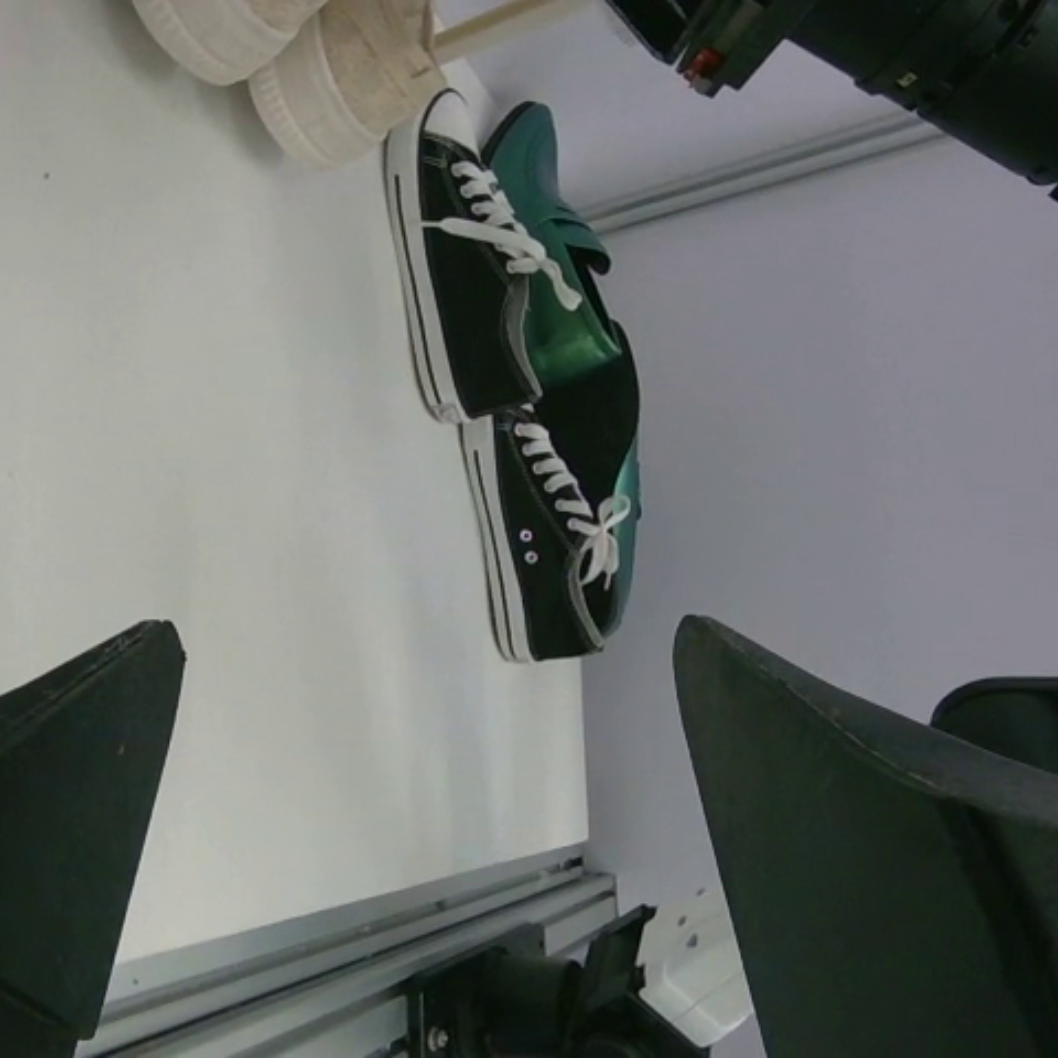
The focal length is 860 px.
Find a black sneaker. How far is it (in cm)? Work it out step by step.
Position in the image: (552, 463)
Opposite edges: (551, 391), (551, 657)
Size in pixels = 657 - 391 = 266 px
Physical size ≈ 22.3 cm
Distance from the camera = focal length × physical size / size in pixels = 860 × 22.3 / 266 = 72.1 cm
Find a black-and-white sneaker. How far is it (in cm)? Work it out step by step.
Position in the image: (468, 258)
Opposite edges: (399, 266), (538, 242)
Size in pixels = √((538 - 399)² + (266 - 242)²) = 141 px
Physical size ≈ 10.1 cm
Distance from the camera = focal length × physical size / size in pixels = 860 × 10.1 / 141 = 61.6 cm
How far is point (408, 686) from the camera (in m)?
0.561
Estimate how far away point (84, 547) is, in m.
0.348
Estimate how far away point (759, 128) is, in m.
0.881
